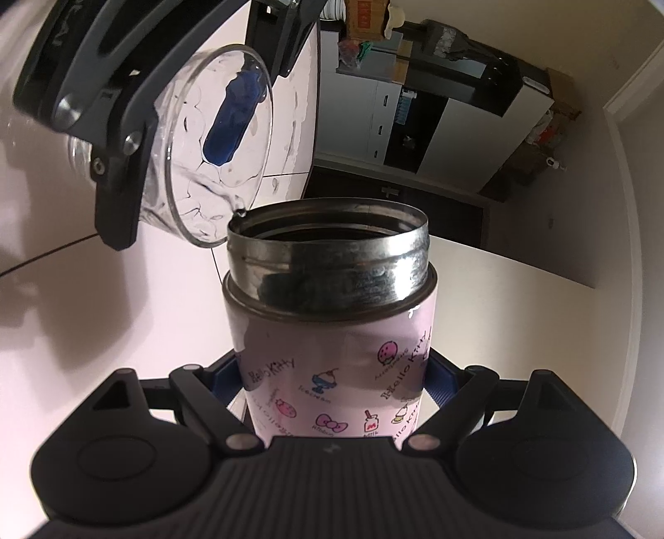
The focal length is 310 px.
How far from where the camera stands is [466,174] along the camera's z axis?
8.837 ft

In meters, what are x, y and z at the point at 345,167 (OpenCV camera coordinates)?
(0.137, -1.114, 3.003)

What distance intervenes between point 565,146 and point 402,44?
153.9 cm

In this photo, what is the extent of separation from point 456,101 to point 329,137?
4.014 ft

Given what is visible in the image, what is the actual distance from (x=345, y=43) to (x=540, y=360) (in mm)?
2274

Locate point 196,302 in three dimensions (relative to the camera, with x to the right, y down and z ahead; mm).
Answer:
(-122, 23, 259)

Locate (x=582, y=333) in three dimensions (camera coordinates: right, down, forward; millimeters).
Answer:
(1451, 324, 1332)

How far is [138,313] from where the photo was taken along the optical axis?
17.5 cm

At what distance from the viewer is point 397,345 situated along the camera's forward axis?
9.1 cm

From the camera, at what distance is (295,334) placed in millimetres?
85

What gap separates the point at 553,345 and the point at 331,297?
1763 millimetres

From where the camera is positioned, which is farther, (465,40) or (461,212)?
(461,212)

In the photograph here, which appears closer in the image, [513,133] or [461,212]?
[513,133]

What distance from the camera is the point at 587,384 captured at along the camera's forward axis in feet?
4.162

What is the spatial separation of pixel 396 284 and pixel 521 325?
1600 mm

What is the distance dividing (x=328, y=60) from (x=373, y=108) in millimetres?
546

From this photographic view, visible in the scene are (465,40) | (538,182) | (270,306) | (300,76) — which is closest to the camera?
(270,306)

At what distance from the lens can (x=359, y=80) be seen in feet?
6.235

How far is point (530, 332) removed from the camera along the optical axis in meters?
1.347

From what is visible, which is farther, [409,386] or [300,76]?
[300,76]

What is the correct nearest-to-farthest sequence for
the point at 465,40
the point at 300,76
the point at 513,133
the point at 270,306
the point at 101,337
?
the point at 270,306 < the point at 101,337 < the point at 300,76 < the point at 465,40 < the point at 513,133

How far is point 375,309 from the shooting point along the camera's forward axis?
0.086 metres

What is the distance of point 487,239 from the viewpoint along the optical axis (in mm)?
2921
